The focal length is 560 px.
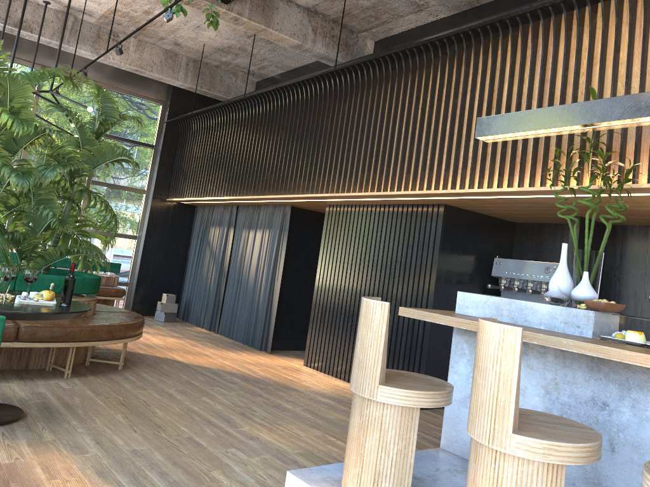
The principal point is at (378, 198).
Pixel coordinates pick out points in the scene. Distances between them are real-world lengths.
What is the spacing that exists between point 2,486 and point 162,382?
2.48 m

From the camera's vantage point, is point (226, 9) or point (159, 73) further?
point (159, 73)

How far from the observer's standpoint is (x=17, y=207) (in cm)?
561

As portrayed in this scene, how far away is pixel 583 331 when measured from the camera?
3208 mm

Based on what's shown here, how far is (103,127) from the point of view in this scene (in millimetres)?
6230

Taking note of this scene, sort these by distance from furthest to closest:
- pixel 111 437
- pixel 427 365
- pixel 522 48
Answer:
pixel 427 365 → pixel 522 48 → pixel 111 437

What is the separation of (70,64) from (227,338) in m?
5.11

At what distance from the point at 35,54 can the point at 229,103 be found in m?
2.71

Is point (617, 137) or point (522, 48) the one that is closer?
point (617, 137)

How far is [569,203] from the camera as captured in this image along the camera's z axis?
4.70 meters

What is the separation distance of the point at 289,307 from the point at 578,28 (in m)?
5.46

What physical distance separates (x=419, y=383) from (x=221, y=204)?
23.0 ft

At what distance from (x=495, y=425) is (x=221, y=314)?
716cm

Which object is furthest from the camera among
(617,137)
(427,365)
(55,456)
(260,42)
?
(260,42)

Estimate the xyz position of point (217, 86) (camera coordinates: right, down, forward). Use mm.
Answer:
(-2848, -1975, 9936)

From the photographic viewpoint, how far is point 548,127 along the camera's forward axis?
364 cm

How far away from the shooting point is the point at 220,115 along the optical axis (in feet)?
29.3

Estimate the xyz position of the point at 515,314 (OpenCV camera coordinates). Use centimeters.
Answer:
(87, 73, 356)

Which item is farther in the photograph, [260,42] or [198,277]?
[198,277]

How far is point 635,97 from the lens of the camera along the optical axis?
127 inches

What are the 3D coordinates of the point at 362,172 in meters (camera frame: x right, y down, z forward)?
(-0.18, -0.28, 5.99)

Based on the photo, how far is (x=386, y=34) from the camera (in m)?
7.64

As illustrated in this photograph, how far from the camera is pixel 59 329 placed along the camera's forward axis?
478cm
